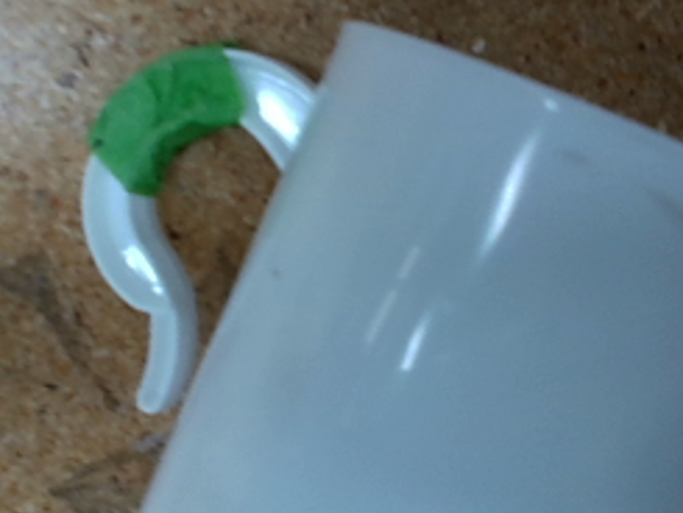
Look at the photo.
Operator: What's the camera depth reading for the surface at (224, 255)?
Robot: 13.3 centimeters.
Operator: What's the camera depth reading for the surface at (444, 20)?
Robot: 13.1 centimeters.
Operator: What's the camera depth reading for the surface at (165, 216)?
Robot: 13.1 centimeters.
